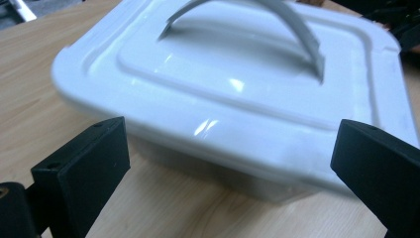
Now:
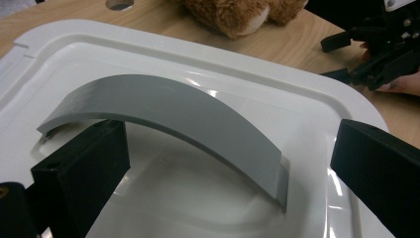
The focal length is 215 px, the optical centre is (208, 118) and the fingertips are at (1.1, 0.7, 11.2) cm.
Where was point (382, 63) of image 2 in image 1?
[401, 33]
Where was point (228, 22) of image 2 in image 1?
out of view
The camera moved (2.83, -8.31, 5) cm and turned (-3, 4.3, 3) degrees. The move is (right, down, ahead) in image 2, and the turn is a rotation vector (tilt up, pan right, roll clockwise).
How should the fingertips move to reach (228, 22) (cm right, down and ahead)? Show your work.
Match in image 1: out of view, so can't triangulate
Depth by eye: about 26.0 cm
Right of the camera = (x - centre x) * depth / focal length = (228 - 208) * 26.0 / 215 = 2.4 cm
Down from the camera = (y - centre y) * depth / focal length = (22 - 118) * 26.0 / 215 = -11.6 cm
From the fingertips = (right, down, depth) - fingertips = (2.4, -11.6, 26.0) - (1.1, 0.7, 11.2) = (1.3, -12.3, 14.8) cm
Would closing now pinch that exact spot? no
